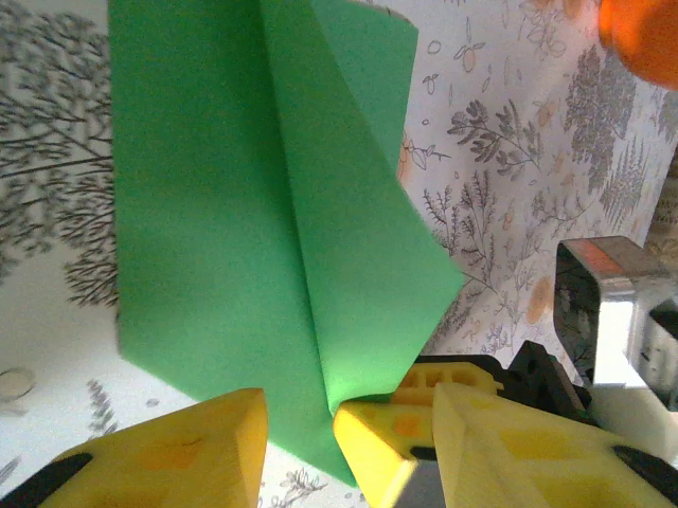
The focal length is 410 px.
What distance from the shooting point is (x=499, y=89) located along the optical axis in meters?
0.197

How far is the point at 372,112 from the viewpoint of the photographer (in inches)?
5.58

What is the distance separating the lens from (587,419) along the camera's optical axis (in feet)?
0.507

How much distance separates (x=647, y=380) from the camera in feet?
0.391

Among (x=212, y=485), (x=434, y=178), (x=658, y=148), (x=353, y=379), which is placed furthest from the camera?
(x=658, y=148)

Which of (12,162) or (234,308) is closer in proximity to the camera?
(12,162)

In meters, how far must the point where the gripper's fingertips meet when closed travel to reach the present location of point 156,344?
0.055

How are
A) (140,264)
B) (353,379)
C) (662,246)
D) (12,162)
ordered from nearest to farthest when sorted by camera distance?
1. (12,162)
2. (140,264)
3. (353,379)
4. (662,246)

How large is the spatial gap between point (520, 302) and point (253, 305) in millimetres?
223

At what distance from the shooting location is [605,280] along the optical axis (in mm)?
121

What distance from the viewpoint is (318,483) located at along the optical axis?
178 mm

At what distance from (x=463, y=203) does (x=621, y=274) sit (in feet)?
0.291

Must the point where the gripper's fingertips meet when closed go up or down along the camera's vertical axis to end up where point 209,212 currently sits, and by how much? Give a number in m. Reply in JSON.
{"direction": "up", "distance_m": 0.046}

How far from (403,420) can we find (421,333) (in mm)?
43

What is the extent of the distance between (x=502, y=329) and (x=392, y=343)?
17.1 centimetres

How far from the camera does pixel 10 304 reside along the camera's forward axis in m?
0.085

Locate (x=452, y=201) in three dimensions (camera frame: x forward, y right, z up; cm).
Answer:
(19.4, 5.2, 2.5)

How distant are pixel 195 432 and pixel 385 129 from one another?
11.5cm

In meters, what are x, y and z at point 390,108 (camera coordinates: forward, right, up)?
(0.147, 0.017, 0.052)

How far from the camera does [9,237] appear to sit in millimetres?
82

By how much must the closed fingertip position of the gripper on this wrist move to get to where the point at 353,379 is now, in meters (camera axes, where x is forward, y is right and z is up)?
(0.058, 0.002, -0.012)

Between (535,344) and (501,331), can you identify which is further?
(501,331)

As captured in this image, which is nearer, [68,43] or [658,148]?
[68,43]

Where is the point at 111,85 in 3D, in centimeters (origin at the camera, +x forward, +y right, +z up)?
(8.8, -5.0, 3.7)

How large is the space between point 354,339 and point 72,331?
0.080 m

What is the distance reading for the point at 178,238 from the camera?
0.348ft

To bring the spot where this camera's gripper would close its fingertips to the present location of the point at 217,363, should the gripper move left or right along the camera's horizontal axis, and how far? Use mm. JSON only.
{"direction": "left", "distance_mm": 40}
